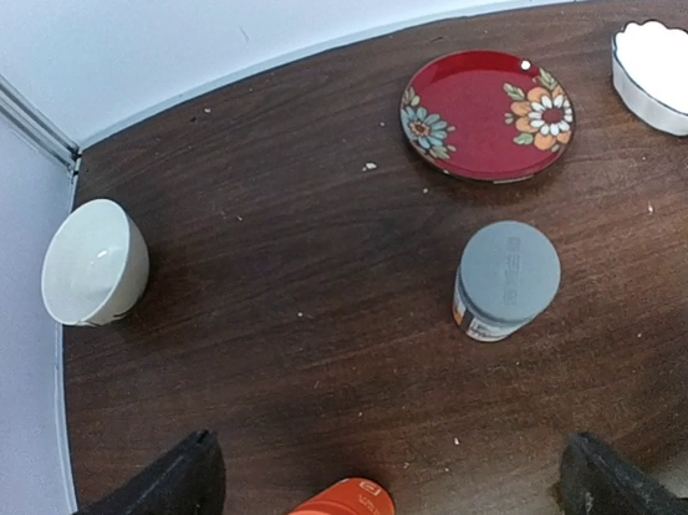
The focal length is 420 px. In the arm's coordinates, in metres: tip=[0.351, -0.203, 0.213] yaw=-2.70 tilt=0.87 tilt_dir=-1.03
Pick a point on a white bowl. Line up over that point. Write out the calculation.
White bowl: pixel (95, 275)
Going straight down, the gripper lands at: (426, 440)
Offset right in the picture ≈ -0.312 m
Offset up in the picture ≈ 0.124 m
Picture right, in the arm's axes = (cos(yaw), sin(yaw)) = (cos(-2.70), sin(-2.70)) = (-0.904, -0.427)
Picture up, in the arm's axes = (-sin(yaw), cos(yaw)) = (0.427, -0.904)
Move = offset right × picture right + offset up × picture up = -0.312 × (-0.904, -0.427) + 0.124 × (0.427, -0.904) = (0.335, 0.021) m
Goal = tip + move = (0.351, -0.203) + (0.335, 0.021) = (0.686, -0.182) m
Length of the move = √(0.335² + 0.021²) = 0.336 m
Already lined up (within 0.02 m)? 0.336 ≥ 0.02, so no
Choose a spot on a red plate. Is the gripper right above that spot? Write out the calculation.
Red plate: pixel (487, 115)
Going straight down, the gripper lands at: (426, 440)
Offset right in the picture ≈ 0.064 m
Offset up in the picture ≈ 0.272 m
Picture right, in the arm's axes = (cos(yaw), sin(yaw)) = (cos(-2.70), sin(-2.70)) = (-0.904, -0.427)
Picture up, in the arm's axes = (-sin(yaw), cos(yaw)) = (0.427, -0.904)
Move = offset right × picture right + offset up × picture up = 0.064 × (-0.904, -0.427) + 0.272 × (0.427, -0.904) = (0.058, -0.273) m
Goal = tip + move = (0.351, -0.203) + (0.058, -0.273) = (0.409, -0.476) m
Length of the move = √(0.058² + (-0.273)²) = 0.279 m
Lined up (within 0.02 m)? 0.279 ≥ 0.02, so no
